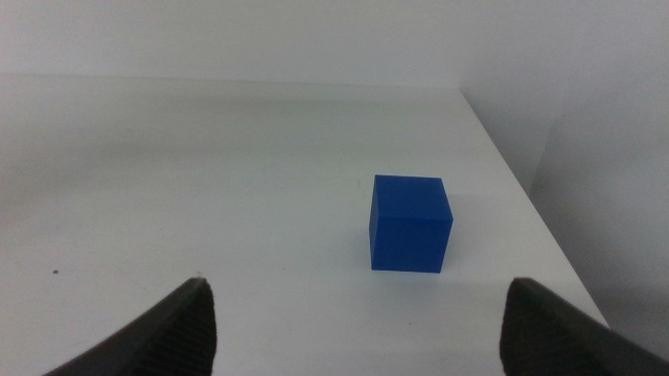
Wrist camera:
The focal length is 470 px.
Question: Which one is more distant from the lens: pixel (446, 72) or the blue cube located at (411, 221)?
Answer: pixel (446, 72)

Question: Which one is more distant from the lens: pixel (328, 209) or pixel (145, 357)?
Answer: pixel (328, 209)

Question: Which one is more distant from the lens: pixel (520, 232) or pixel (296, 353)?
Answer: pixel (520, 232)

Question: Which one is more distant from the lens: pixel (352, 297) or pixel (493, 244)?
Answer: pixel (493, 244)

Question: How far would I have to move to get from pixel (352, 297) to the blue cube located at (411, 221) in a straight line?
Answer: 0.063 meters

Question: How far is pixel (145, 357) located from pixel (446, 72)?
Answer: 0.593 meters

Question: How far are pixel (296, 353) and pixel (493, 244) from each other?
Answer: 0.180 meters

